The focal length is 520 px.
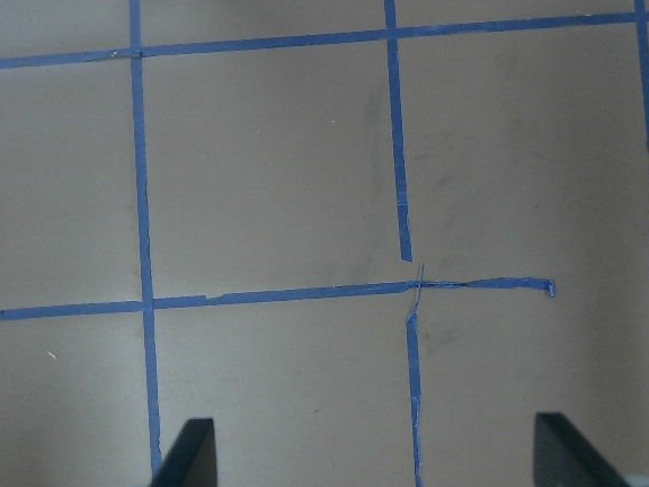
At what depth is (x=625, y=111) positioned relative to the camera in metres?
0.48

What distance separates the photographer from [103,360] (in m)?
0.49

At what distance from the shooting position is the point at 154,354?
1.612 feet

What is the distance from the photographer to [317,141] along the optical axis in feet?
1.61

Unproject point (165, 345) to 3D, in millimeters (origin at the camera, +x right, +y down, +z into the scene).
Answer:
(-149, 95, 491)

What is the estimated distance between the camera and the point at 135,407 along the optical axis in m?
0.49

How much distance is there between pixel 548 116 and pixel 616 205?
0.10m

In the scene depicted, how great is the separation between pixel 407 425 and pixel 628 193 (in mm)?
298

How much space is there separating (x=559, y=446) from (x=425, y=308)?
359mm

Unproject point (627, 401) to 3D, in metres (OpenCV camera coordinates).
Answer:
(0.279, 0.146, 0.478)

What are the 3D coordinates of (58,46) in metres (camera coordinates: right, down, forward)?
(-0.254, -0.188, 0.499)

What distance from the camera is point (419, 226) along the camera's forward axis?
0.49m

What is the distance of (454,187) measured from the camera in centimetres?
48.6

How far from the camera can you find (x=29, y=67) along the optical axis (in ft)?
1.64

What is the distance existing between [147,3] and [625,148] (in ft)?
1.55

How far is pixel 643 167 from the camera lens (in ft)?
1.58

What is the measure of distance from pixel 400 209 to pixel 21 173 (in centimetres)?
36.0

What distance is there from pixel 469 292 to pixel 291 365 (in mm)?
179
